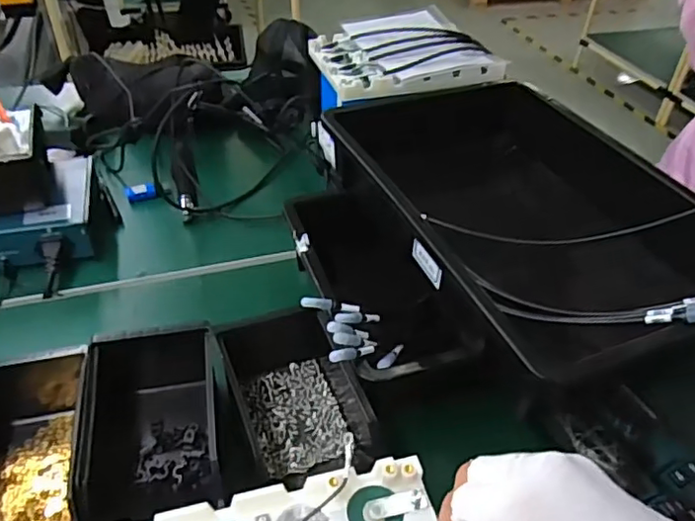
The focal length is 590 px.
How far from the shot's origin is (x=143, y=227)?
0.78 metres

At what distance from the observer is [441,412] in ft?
1.80

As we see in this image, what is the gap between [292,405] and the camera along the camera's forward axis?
1.829 feet

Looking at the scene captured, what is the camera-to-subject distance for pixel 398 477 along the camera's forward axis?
346 mm

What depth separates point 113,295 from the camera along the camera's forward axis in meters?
0.67

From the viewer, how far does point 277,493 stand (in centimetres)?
33.2

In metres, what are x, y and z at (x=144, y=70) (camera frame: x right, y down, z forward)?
(-0.327, -0.304, 0.961)

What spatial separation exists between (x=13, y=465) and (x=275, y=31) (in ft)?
2.45

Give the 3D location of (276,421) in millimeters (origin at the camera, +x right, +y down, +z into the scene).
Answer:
(-66, 150, 542)

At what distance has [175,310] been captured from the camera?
0.70 meters

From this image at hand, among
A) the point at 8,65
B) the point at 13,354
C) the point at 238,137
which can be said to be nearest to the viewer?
the point at 13,354

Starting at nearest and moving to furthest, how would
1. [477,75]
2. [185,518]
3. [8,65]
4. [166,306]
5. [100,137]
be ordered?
[185,518]
[166,306]
[477,75]
[100,137]
[8,65]

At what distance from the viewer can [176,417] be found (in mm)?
544

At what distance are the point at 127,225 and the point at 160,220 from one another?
42 millimetres

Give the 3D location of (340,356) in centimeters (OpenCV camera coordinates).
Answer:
(-0.6, 8.0, 48.4)

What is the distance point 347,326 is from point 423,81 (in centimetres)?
41.0

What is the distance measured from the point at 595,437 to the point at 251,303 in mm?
411

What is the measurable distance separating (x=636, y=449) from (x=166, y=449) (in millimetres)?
415

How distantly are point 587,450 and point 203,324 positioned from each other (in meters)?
0.36

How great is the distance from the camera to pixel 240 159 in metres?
0.97

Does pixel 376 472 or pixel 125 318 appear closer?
pixel 376 472

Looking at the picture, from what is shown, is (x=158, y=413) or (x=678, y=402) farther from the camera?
(x=678, y=402)

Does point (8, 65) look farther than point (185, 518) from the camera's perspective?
Yes
